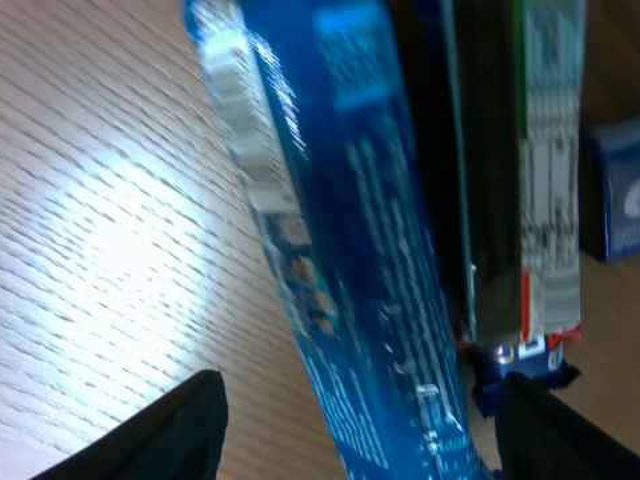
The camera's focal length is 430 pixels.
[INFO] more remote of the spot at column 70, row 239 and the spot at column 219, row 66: The spot at column 70, row 239
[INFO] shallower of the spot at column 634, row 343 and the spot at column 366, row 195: The spot at column 366, row 195
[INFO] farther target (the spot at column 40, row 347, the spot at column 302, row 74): The spot at column 40, row 347
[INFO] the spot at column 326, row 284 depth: 10 cm
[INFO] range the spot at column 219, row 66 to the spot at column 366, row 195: 4 cm
